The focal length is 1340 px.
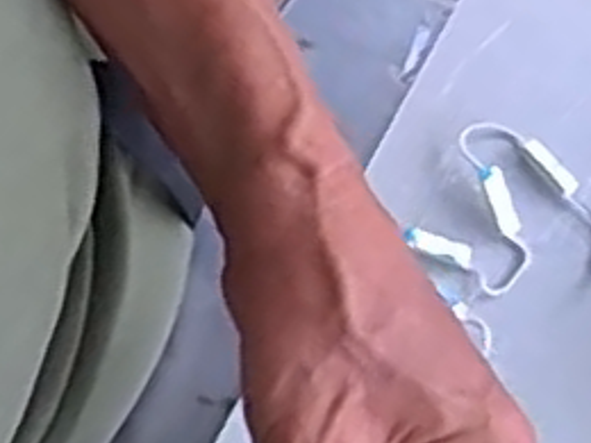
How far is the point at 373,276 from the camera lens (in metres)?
0.346

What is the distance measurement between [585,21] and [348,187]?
0.216 metres

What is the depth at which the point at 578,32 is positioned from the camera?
1.739ft

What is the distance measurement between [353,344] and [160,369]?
0.175m

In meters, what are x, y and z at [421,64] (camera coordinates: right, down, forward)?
(0.051, -0.064, 0.541)

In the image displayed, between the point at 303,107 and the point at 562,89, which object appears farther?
the point at 562,89

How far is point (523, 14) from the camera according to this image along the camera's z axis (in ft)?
1.756

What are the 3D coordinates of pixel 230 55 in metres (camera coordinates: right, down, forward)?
(-0.017, -0.043, 0.351)

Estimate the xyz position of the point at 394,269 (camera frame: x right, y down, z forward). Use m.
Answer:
(0.026, 0.013, 0.351)

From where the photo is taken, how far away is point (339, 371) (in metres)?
0.337

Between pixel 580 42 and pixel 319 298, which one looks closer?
pixel 319 298

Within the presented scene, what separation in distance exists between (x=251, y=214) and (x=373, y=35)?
21.7 cm

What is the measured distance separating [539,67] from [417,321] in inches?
8.20

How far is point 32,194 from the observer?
33.0 centimetres

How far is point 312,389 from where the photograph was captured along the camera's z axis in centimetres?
33.6

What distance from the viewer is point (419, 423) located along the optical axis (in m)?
0.341

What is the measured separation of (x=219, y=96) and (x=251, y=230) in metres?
0.036

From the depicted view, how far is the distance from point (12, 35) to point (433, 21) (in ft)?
0.797

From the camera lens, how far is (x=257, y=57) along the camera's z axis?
13.79 inches

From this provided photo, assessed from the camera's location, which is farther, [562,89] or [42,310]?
[562,89]

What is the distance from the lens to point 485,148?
1.688 ft
